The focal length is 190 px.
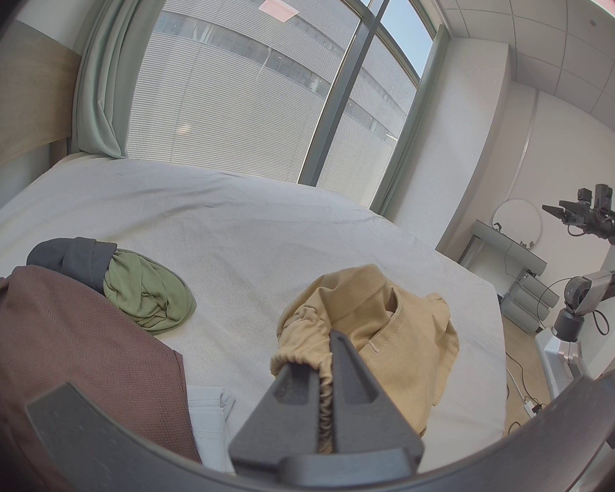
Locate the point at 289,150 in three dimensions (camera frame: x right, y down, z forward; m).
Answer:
(-0.146, -0.739, 1.349)

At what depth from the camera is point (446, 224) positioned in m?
1.646

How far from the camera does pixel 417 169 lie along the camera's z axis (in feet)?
5.779

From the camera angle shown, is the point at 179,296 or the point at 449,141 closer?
the point at 179,296

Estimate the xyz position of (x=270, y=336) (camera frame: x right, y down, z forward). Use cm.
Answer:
(-5.3, 12.4, 24.4)

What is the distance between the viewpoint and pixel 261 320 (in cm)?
26.0

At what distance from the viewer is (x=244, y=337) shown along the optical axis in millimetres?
229

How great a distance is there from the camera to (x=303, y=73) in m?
1.030

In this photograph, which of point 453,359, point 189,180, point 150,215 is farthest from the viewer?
point 189,180

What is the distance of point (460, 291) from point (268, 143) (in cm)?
142.4

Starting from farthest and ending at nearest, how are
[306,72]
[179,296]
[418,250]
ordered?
[306,72], [418,250], [179,296]

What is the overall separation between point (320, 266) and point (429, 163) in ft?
6.586

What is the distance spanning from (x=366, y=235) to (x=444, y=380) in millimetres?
615

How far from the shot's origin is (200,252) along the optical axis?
334mm

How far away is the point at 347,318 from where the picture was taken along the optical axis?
0.299 ft

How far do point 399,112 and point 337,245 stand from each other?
6.495ft

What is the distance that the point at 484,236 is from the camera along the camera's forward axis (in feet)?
5.209

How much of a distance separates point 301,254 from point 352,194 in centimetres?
160.0

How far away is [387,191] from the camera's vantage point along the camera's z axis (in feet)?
6.362

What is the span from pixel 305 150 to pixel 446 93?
180.2 centimetres

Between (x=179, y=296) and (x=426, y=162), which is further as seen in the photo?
(x=426, y=162)

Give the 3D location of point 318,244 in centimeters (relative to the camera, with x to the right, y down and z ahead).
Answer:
(3.1, -0.3, 54.1)

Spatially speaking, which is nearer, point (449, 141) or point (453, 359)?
point (453, 359)
